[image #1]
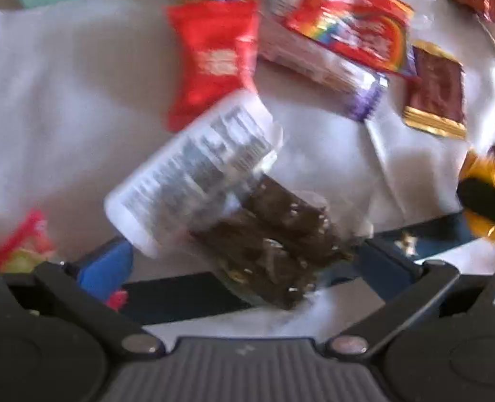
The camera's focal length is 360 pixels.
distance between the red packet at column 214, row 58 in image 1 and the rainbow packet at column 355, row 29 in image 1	3.5 in
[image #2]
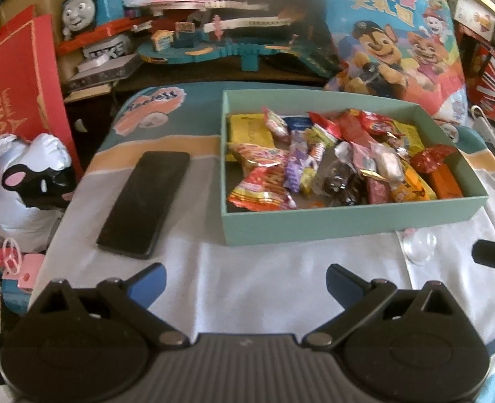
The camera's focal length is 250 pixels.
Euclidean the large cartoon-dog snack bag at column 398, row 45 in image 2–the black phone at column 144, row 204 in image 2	23.7 in
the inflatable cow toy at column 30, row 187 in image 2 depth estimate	13.1 in
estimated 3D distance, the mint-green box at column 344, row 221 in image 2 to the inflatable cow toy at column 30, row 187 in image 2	20.0 in
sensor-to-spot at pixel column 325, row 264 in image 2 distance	9.8 in
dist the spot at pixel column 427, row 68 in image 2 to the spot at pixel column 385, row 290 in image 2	22.3 in
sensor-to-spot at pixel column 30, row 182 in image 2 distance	13.0 in
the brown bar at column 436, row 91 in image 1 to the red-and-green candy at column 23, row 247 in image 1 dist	10.0 in
